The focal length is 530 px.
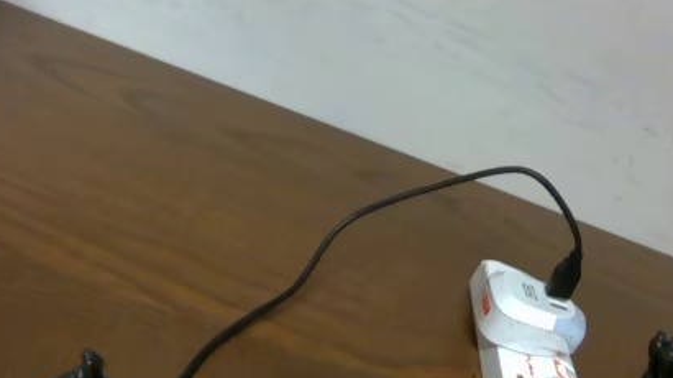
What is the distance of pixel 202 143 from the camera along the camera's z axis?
0.492 m

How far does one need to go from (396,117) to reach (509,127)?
0.418 feet

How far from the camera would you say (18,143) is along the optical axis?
0.407 m

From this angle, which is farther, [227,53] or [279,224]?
[227,53]

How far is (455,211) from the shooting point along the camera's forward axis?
0.537 meters

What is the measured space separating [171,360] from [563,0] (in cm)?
48.3

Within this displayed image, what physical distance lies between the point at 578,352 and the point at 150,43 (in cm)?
53.4

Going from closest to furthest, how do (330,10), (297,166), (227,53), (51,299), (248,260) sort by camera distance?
1. (51,299)
2. (248,260)
3. (297,166)
4. (330,10)
5. (227,53)

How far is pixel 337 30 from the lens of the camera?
1.880ft

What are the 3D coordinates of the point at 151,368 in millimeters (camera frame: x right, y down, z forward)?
(-96, 94, 279)

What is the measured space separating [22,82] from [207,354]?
1.085 ft

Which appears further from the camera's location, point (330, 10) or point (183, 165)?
point (330, 10)

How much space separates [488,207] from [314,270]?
25.6 centimetres

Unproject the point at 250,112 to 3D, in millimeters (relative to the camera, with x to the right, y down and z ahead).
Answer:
(-90, -81, 578)

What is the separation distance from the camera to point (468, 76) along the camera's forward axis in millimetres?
572

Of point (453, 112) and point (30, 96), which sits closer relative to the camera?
point (30, 96)

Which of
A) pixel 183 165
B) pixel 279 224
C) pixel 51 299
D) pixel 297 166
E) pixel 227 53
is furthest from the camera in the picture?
pixel 227 53

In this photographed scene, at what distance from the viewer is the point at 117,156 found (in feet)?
1.418

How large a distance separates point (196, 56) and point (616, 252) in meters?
0.519

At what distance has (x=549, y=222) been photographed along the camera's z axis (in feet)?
1.930

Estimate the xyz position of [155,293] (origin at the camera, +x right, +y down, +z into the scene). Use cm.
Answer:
(-10.8, 6.3, 32.3)

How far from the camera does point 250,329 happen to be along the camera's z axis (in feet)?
1.056

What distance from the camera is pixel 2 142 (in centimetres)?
40.3
